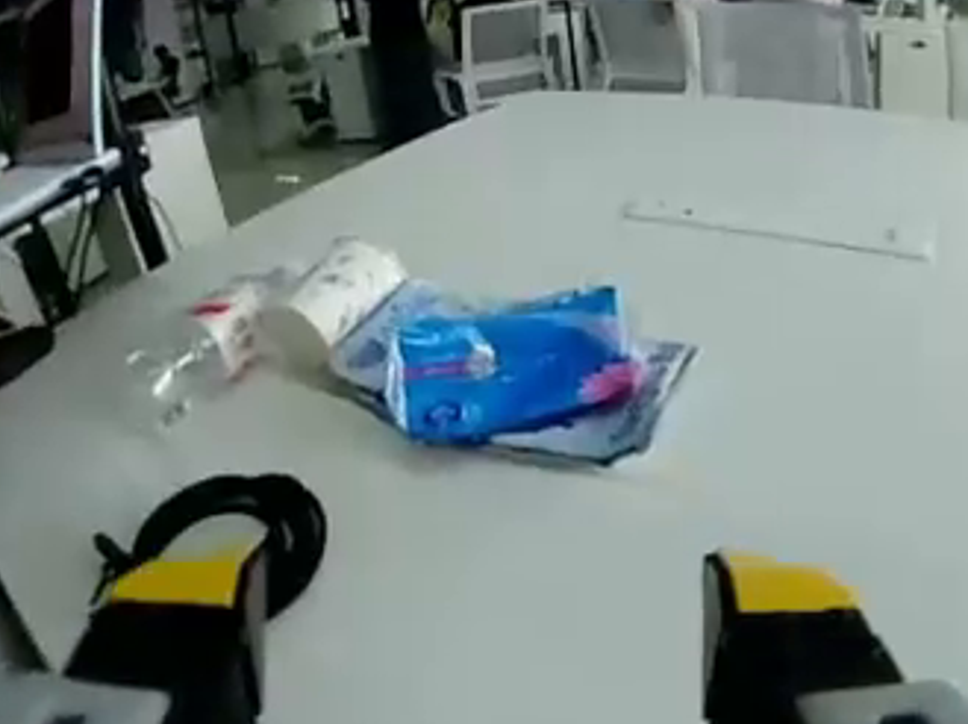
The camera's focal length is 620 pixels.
Before I go further, how long is the blue packet at (528, 366)?
It's 0.140 m long.
